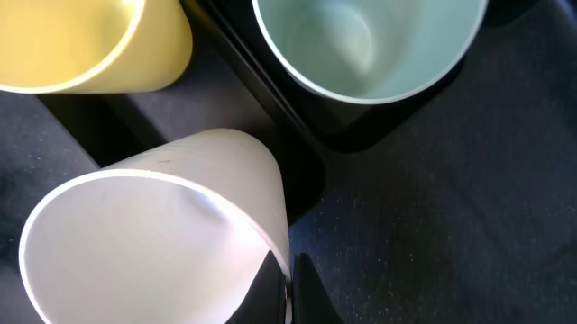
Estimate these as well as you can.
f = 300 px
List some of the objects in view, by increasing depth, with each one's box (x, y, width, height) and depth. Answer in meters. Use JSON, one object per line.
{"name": "yellow cup", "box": [0, 0, 192, 94], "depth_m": 0.128}
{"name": "light green cup", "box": [252, 0, 236, 104], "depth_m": 0.167}
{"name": "black plastic tray", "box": [38, 51, 287, 174], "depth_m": 0.172}
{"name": "black plastic tray", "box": [183, 0, 354, 152], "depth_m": 0.179}

